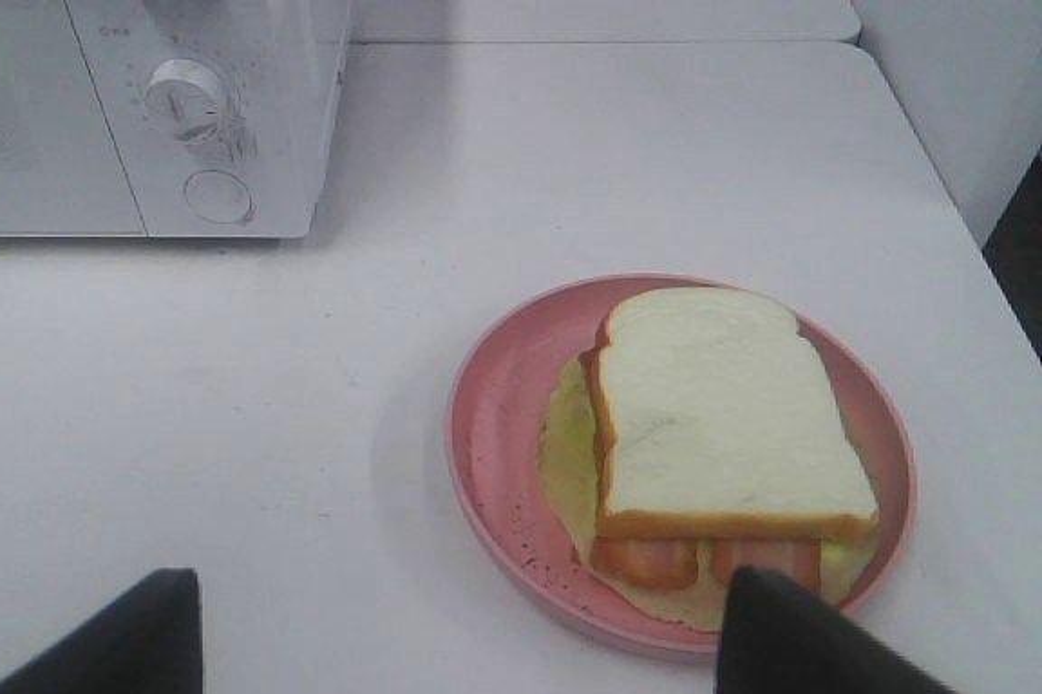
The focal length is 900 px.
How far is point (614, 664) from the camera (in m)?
0.38
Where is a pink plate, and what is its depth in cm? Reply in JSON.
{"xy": [509, 375], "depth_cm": 46.2}
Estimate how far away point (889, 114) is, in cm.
63.3
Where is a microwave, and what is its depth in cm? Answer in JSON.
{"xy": [147, 118], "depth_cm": 46.1}
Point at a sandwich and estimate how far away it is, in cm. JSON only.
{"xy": [699, 456], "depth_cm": 37.7}
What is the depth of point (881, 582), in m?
0.36
